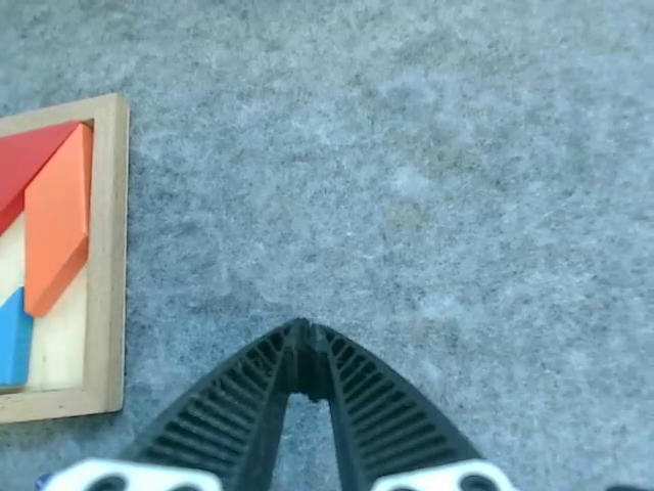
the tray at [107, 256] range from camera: 16 cm
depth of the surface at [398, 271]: 15 cm
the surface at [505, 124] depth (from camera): 16 cm
